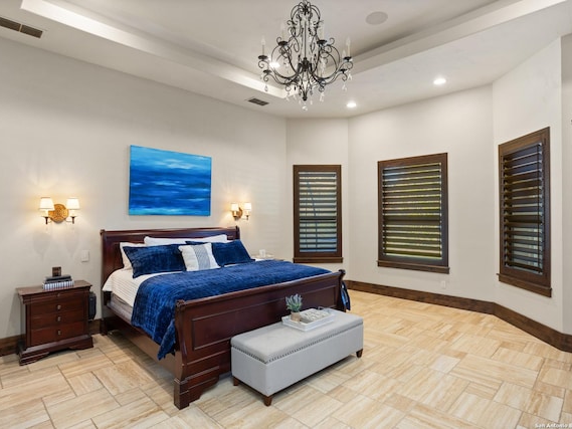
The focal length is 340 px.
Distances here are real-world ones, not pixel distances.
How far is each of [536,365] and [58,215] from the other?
5.21 metres

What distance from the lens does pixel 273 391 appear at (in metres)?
2.54

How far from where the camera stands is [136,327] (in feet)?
11.0

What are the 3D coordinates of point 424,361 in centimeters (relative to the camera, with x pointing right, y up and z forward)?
(137, -145, 326)

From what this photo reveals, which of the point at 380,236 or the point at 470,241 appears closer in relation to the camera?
the point at 470,241

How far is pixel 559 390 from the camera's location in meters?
2.66

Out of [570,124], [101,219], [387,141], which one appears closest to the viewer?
[570,124]

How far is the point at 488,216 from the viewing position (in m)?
4.73

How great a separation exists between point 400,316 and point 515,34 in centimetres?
363

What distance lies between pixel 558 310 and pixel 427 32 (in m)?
3.37

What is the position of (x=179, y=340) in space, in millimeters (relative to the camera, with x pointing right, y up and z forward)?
(-814, -964, 2614)

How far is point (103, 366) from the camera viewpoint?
331 cm

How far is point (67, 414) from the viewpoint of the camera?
252 centimetres

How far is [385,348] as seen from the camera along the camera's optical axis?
3.58 meters

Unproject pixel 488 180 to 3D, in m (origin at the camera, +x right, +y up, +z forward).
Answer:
(2.92, 0.49, 4.73)

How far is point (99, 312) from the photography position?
4.22 meters

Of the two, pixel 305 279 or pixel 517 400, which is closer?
pixel 517 400

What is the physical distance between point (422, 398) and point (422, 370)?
1.66 feet

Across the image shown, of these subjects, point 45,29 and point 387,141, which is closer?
point 45,29

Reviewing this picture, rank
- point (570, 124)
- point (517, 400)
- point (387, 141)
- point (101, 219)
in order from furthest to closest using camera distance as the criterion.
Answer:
point (387, 141) → point (101, 219) → point (570, 124) → point (517, 400)

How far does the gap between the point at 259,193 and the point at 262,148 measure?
0.82 meters

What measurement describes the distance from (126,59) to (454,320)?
533 centimetres

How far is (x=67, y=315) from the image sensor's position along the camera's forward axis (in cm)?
361
